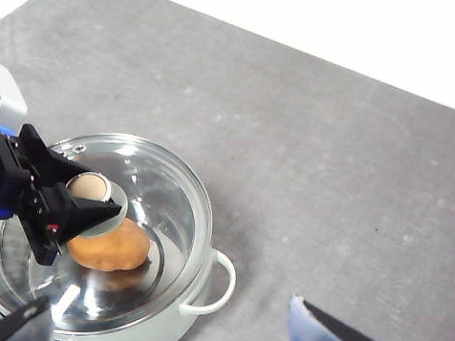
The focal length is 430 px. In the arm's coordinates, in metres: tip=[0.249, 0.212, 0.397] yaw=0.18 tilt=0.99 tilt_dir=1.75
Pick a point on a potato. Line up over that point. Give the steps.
Potato: at (109, 246)
Spot straight below the gripper: below the image
Gap right in the image ≈ -0.062 m
Gap up in the image ≈ 0.192 m
Image right, in the arm's axes = (cos(yaw), sin(yaw)) = (cos(0.18), sin(0.18)) = (0.984, 0.179)
Image up, in the arm's axes = (-sin(yaw), cos(yaw)) = (-0.179, 0.984)
Move = gap right × image right + gap up × image up = -0.062 × (0.984, 0.179) + 0.192 × (-0.179, 0.984) = (-0.095, 0.178) m
Goal = tip + move = (0.249, 0.212) + (-0.095, 0.178) = (0.154, 0.390) m
Distance to move = √((-0.095)² + 0.178²) = 0.202 m
Lined up to begin with (within 0.02 m)? 0.202 ≥ 0.02, so no
